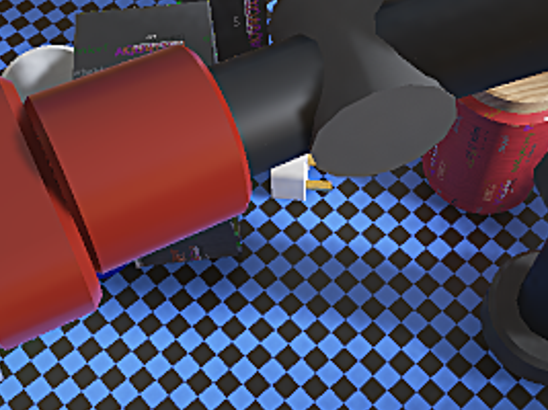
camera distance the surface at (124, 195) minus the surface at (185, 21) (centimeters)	-15.3
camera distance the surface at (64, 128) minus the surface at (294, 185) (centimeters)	-28.6
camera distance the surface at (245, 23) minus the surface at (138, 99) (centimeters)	29.8
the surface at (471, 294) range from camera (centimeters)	55.3
